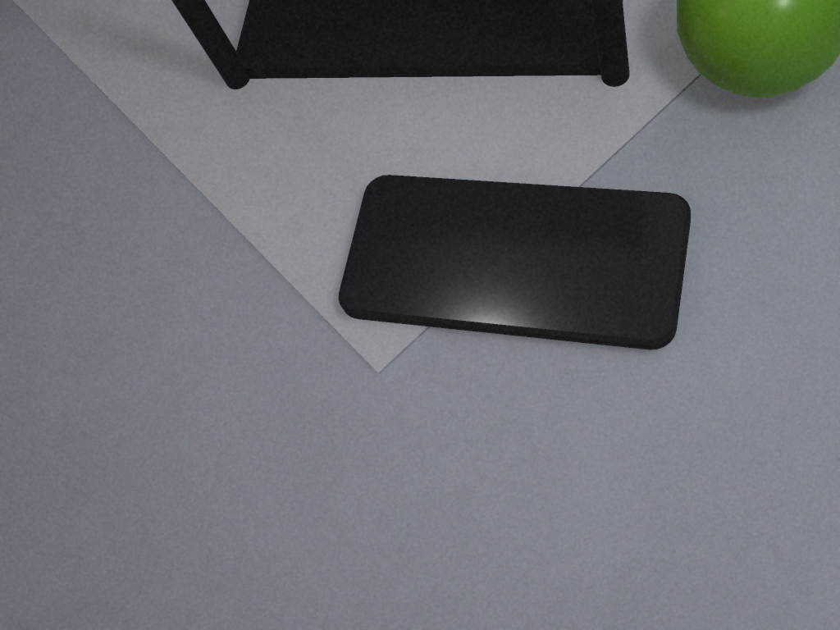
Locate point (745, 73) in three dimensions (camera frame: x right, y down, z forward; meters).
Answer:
(0.141, -0.105, 0.477)

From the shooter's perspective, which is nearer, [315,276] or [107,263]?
[315,276]

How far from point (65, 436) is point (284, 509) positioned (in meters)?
0.121

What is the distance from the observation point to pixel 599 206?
50.4cm

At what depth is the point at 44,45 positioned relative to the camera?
2.104 ft

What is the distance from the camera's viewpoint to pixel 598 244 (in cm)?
49.6

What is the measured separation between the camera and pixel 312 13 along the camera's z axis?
58.9cm

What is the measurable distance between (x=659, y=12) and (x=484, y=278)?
16.9 cm

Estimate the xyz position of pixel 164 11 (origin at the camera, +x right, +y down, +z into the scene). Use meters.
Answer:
(-0.146, -0.173, 0.627)

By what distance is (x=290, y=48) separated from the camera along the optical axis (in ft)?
1.912

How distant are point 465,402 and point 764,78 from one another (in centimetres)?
19.2

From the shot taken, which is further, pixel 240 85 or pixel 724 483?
pixel 240 85

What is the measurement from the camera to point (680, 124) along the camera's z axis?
52.3cm

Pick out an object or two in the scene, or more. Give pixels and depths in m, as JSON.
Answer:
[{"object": "phone", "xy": [519, 259], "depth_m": 0.502}]

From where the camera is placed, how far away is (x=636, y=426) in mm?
469

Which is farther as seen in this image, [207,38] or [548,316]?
[207,38]

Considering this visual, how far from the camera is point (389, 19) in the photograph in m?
0.576

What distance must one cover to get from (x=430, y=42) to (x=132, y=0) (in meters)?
0.192
